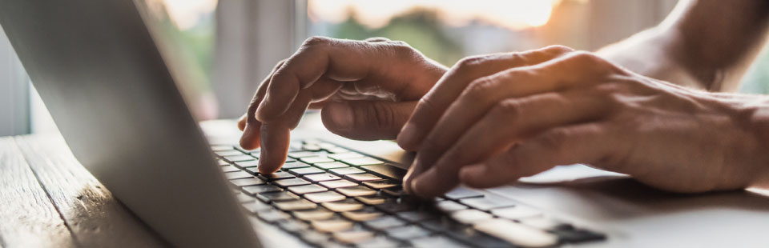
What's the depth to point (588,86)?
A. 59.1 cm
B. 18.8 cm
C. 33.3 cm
C
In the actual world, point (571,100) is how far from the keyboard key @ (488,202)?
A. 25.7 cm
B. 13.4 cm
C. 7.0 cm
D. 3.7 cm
C
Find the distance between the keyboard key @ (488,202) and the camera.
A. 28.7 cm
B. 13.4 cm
A
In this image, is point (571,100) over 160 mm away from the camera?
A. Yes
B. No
A
